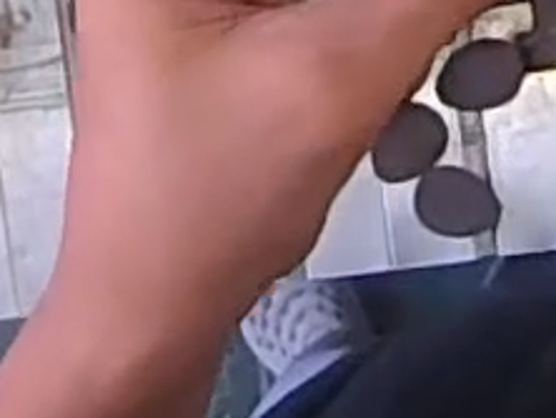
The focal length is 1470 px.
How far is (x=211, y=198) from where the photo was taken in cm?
27.0

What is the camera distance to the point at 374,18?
0.262 metres

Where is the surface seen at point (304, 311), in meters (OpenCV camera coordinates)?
(0.026, 0.103, 1.469)

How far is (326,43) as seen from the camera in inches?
10.10

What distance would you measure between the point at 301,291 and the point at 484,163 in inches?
28.12

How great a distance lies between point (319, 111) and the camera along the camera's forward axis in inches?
10.28

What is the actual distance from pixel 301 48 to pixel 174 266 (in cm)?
5.0

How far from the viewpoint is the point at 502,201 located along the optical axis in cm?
77.0

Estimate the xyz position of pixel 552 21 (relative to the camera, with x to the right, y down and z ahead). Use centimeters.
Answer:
(14.0, -9.6, 76.0)

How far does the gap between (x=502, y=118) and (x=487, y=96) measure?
0.015 m

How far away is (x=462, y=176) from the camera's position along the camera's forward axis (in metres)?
0.765

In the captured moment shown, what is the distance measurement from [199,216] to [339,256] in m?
0.510

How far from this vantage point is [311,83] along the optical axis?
258 mm

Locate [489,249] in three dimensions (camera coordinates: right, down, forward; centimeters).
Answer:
(11.0, 2.1, 77.0)

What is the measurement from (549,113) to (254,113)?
52.7cm

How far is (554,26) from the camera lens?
0.761m

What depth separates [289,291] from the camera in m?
1.462
